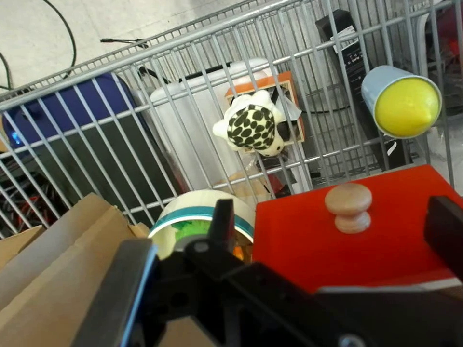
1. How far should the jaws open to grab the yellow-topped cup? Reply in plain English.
I'd estimate 46mm.
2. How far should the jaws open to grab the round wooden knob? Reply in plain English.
I'd estimate 22mm.
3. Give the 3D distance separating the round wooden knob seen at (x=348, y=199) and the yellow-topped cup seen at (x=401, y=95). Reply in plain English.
Best guess: 112mm.
